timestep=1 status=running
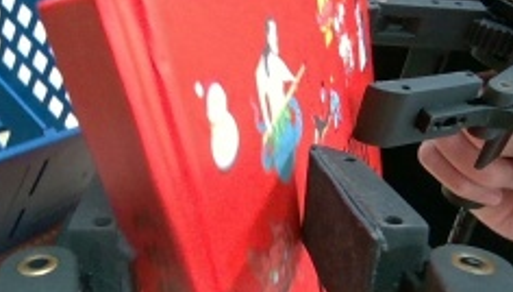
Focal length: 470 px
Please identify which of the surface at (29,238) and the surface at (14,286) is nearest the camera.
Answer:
The surface at (14,286)
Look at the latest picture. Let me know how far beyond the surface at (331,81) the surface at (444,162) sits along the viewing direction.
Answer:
107 mm
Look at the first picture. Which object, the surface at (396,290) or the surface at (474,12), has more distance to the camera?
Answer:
The surface at (474,12)
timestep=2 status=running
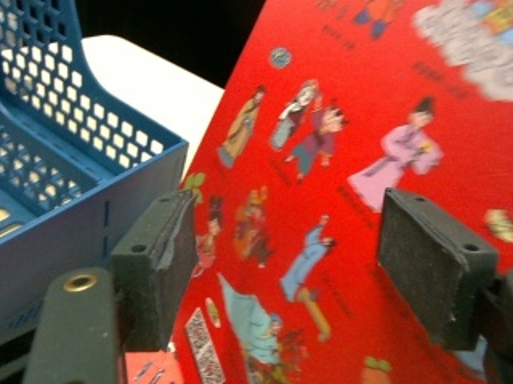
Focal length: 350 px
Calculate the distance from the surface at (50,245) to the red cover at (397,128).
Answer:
190 mm
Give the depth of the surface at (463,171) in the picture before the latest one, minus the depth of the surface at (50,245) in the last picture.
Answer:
60 mm
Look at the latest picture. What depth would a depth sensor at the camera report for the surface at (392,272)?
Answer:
96 mm
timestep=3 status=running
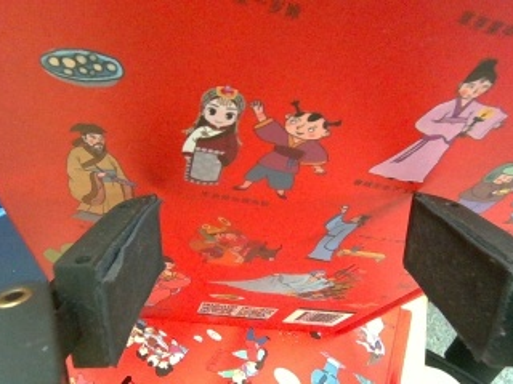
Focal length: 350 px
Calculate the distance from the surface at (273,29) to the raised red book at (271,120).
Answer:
23 mm
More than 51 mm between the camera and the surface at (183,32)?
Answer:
Yes
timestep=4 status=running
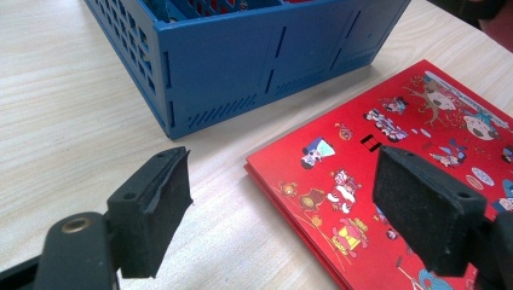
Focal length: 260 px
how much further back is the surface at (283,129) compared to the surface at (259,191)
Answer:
39 mm
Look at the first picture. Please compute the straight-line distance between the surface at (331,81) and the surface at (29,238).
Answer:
192 mm
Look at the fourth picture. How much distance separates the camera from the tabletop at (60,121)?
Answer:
186 mm
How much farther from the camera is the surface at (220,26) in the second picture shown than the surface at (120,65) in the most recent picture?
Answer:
1080 mm
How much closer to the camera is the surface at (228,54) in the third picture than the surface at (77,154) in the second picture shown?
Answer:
274 mm
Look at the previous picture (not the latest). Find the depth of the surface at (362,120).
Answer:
88 mm
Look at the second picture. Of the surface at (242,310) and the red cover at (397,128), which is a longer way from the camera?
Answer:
The surface at (242,310)
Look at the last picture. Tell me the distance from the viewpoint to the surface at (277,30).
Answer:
171 mm
